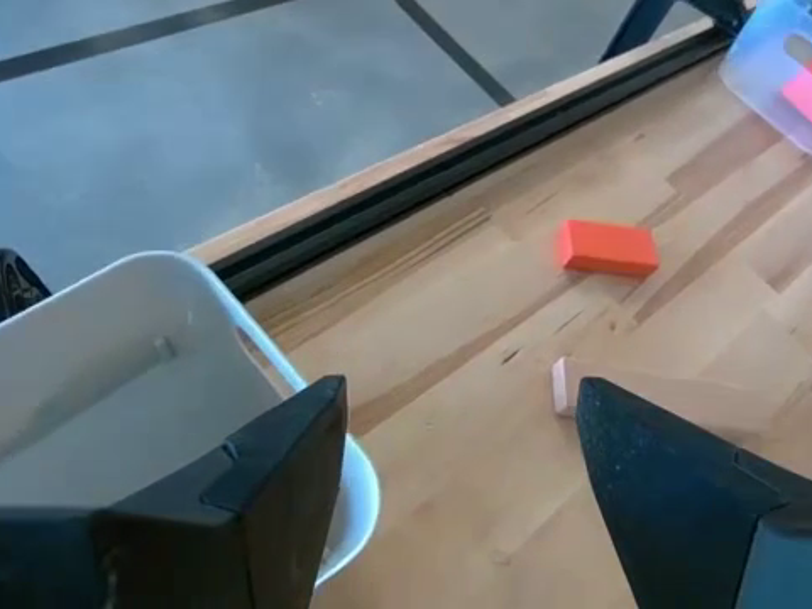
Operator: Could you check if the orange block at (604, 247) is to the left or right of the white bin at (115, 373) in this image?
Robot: Right.
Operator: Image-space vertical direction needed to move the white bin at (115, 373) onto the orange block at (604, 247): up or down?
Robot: Up.
